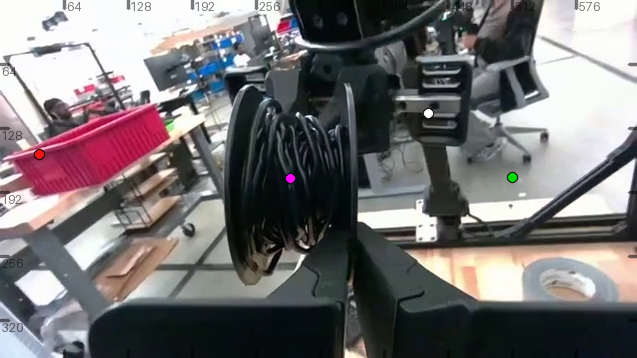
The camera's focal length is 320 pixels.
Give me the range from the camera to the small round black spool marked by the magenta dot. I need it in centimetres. 10.7 centimetres.
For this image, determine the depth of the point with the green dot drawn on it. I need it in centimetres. 231.6 centimetres.
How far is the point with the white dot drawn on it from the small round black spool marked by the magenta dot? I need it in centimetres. 14.4 centimetres.
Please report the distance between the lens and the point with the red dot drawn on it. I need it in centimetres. 131.1 centimetres.
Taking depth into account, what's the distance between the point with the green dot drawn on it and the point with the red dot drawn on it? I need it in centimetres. 273.4 centimetres.
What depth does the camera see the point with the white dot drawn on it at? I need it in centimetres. 21.6 centimetres.
